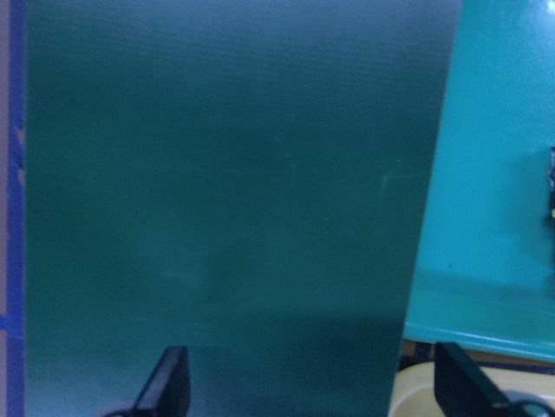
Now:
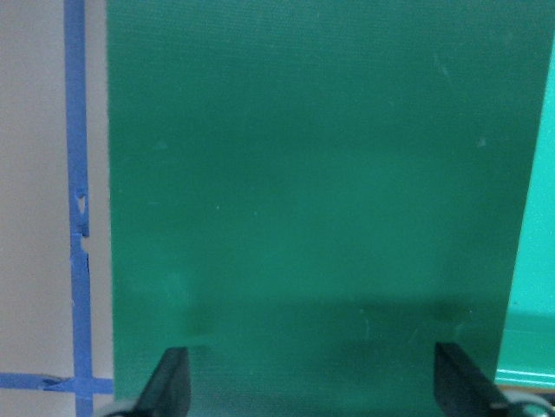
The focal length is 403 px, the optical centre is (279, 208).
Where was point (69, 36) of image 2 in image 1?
out of view
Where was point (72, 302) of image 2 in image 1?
[7, 236]
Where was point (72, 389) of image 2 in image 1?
[3, 327]
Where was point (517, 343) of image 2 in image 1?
[450, 304]
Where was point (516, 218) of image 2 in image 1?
[432, 151]
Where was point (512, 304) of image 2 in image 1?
[447, 267]
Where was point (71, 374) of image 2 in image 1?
[4, 311]
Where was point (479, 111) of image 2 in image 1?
[399, 39]
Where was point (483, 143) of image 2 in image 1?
[401, 72]
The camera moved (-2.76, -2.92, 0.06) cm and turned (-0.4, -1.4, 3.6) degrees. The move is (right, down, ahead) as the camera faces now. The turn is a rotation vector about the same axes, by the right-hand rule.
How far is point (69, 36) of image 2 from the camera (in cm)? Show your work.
Match in image 1: out of view, so can't triangulate
Depth ≈ 19.9 cm
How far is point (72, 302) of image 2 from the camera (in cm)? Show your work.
Match in image 1: (7, 236)
Lens distortion: small
With the camera's turn undone = (7, 236) rotated by (0.4, 1.4, -3.6) degrees = (23, 249)
Parallax in y = 249 − 302 = -53 px
Pixels from centre = 249 − 208 = 41 px
Depth = (focal length × move down − pixels from centre × move ahead) / parallax = (403 × (-2.92) − 41 × 0.06) / (-53) = (-1176.76 − 2.46) / (-53) = -1179.22 / (-53) = 22.2 cm
